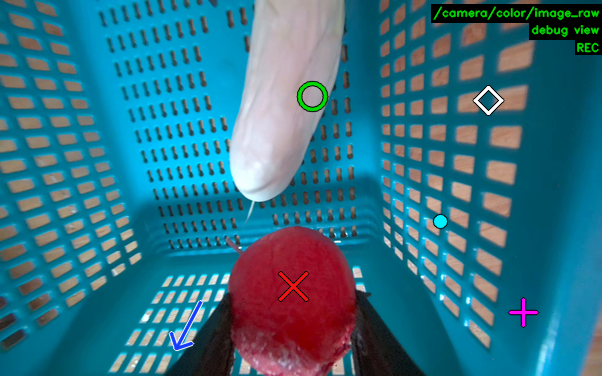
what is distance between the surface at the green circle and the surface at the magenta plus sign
That's roughly 114 mm.
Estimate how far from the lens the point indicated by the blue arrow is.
Maybe 138 mm.
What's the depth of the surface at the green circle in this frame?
110 mm from the camera.
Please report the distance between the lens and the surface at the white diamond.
The surface at the white diamond sits about 74 mm away.
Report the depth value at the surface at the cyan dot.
About 106 mm.
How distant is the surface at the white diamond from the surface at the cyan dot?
56 mm or so.
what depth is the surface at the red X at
80 mm, roughly.
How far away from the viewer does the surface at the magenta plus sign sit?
Approximately 72 mm.
